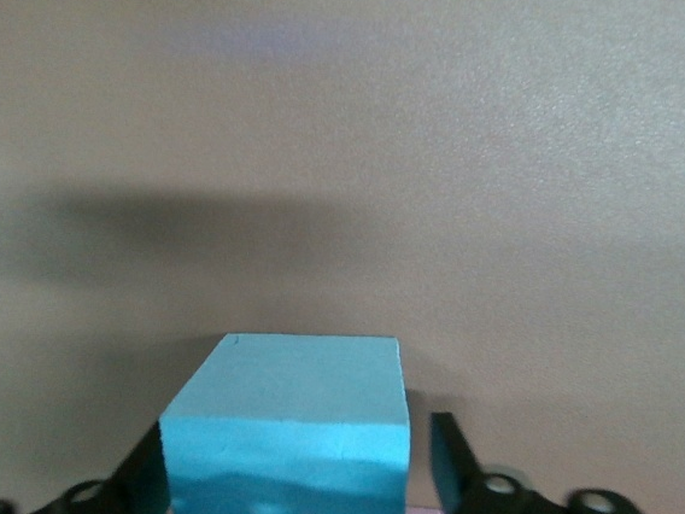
(1) i need the depth for the spot at (110, 235)
(in centimetres)
Solution: 16.5 centimetres.
(2) Please report the distance between the lens and the spot at (259, 453). (in centimetres)
Solution: 11.1 centimetres.
(3) I want to know how far the spot at (314, 249) is from the camera. (in centimetres)
Solution: 16.1 centimetres.
(4) Which is the more faraway one, the spot at (384, 174) or the spot at (103, 409)?
Solution: The spot at (103, 409).
(5) What's the depth of the spot at (13, 115) in this frame? (in centimetres)
Solution: 15.9 centimetres.
(6) how far between the spot at (314, 249) and the spot at (259, 453)
(in centimetres)
Solution: 7.1 centimetres.
